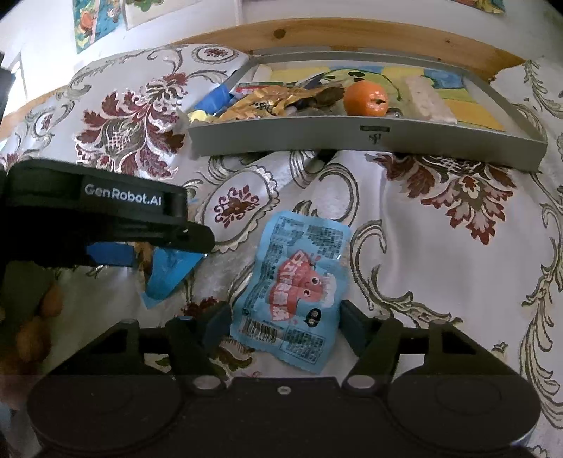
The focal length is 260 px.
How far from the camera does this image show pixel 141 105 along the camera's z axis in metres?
0.255

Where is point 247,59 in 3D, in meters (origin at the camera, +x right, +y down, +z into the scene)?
(-0.059, -0.286, 0.336)

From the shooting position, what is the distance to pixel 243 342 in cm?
14.3

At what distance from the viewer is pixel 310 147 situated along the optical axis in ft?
0.709

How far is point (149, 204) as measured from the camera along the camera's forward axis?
0.298 ft

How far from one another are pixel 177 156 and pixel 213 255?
0.147 meters

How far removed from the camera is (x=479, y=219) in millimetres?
155

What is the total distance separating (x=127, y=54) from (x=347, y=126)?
0.377 m

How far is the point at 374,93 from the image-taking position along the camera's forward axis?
6.68 inches

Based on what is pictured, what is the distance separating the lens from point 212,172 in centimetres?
24.7

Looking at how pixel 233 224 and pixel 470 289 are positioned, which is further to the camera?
pixel 233 224

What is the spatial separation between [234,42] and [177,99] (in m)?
0.210

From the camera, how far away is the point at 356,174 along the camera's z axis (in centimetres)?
19.0

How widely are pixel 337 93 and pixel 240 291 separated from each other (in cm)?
21.1

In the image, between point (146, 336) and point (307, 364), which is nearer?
point (146, 336)

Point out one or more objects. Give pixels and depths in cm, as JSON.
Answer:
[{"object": "floral cloth", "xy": [439, 253], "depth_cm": 15.8}, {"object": "blue packet", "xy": [298, 289], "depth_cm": 15.3}]

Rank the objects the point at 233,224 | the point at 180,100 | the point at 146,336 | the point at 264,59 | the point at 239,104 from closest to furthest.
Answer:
the point at 146,336, the point at 233,224, the point at 239,104, the point at 180,100, the point at 264,59

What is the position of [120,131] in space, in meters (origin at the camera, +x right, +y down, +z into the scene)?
(-0.189, -0.128, 0.239)
